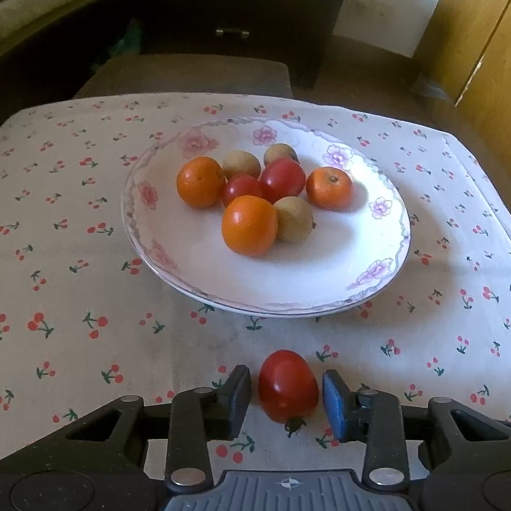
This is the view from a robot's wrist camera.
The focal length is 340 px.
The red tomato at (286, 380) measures 3 cm across.
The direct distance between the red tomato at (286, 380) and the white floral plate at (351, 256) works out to 11 cm.
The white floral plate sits 22 cm from the camera.
